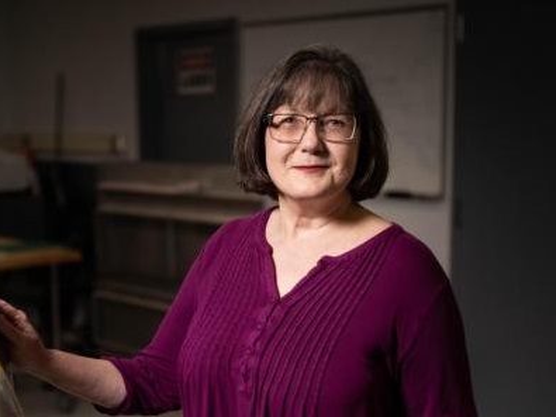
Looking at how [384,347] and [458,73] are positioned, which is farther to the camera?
[458,73]

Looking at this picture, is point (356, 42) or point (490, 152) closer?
point (490, 152)

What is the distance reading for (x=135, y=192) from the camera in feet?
14.5

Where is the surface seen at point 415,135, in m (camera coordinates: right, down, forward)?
(0.55, -0.29, 3.53)

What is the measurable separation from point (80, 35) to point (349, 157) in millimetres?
4318

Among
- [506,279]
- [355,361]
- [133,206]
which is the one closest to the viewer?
[355,361]

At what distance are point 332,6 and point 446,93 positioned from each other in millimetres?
692

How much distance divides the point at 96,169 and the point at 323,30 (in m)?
1.77

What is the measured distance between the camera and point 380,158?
122cm

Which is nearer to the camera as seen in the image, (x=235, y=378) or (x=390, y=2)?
(x=235, y=378)

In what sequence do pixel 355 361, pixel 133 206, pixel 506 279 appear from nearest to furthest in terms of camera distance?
1. pixel 355 361
2. pixel 506 279
3. pixel 133 206

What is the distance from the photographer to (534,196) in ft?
9.62

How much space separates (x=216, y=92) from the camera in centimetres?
460

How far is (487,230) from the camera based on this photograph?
308 cm

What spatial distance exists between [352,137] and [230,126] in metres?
3.39

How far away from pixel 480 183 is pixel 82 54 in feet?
9.70

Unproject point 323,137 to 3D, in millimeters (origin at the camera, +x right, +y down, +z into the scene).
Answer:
(59, -94, 1163)

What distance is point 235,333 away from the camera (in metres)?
1.19

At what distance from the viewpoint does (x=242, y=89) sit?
422 centimetres

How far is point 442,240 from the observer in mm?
3489

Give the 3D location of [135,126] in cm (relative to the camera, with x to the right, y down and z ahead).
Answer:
(-80, -47, 492)

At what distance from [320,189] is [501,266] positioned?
6.57ft

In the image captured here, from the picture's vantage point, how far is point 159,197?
4337 mm
